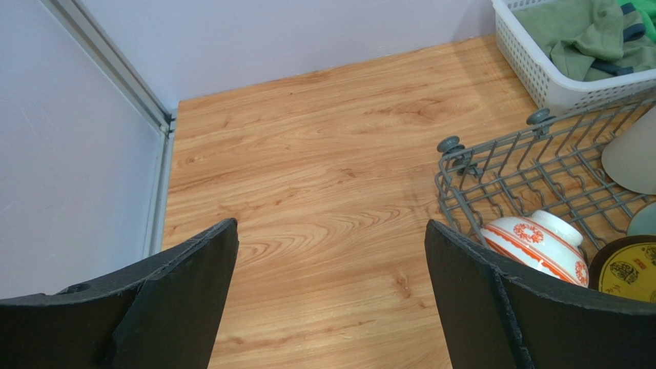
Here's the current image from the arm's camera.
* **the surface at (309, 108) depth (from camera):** 0.584 m
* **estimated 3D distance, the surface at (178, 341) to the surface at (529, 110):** 0.577 m
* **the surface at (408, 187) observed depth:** 0.478 m
